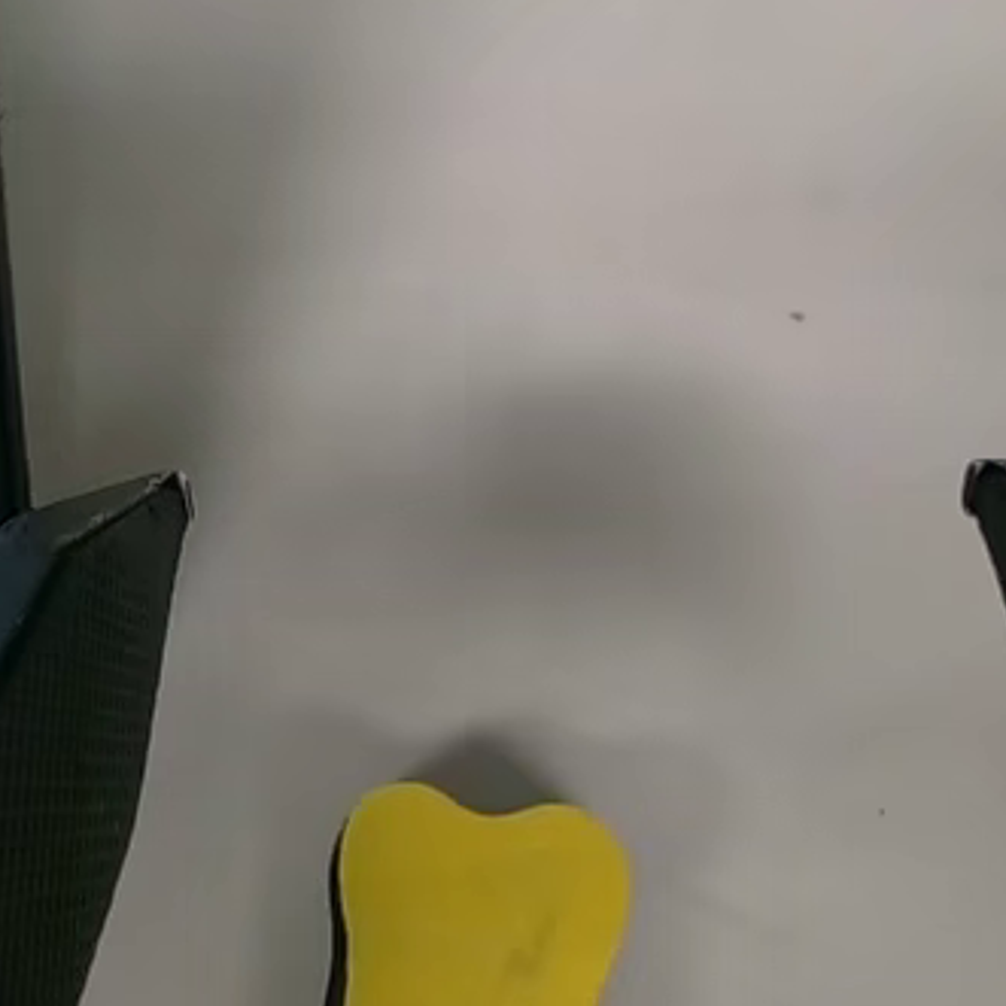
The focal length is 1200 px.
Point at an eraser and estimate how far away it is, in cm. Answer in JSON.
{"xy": [478, 955], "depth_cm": 13.9}
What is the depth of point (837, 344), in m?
0.166
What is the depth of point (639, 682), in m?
0.163
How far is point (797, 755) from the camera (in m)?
0.158
